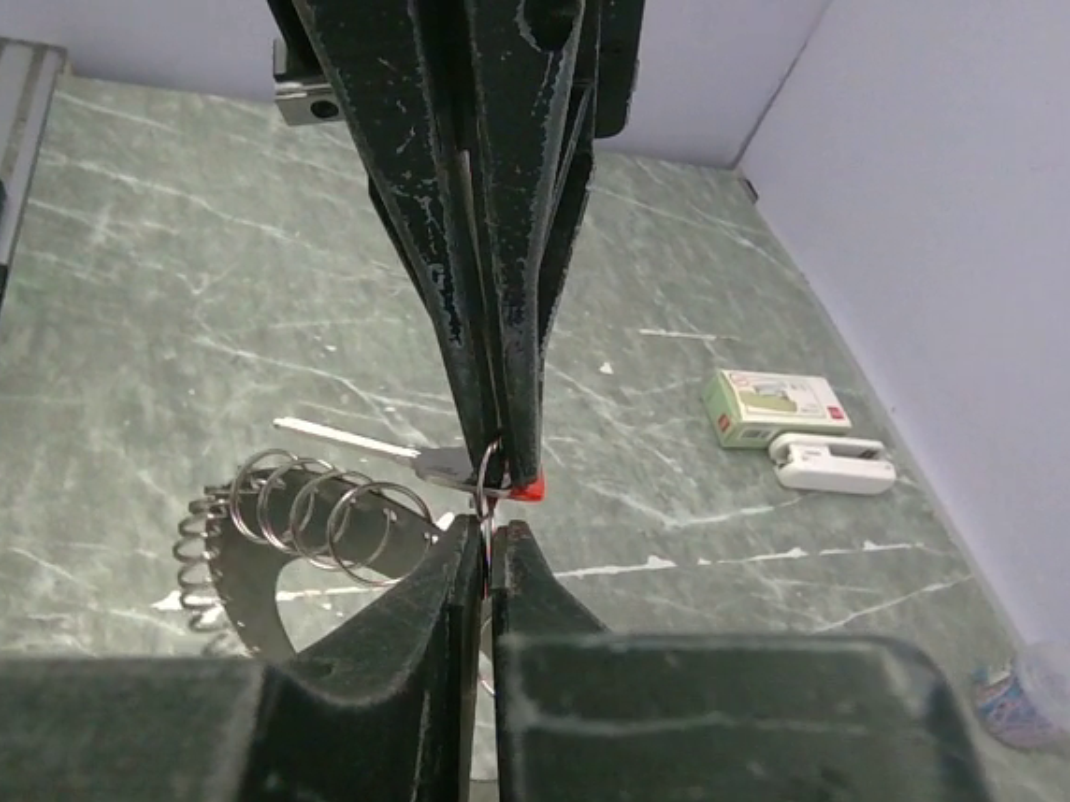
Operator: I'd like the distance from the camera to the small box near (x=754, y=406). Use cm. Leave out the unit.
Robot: 57.9
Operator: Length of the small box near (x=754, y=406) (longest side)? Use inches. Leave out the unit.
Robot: 4.5
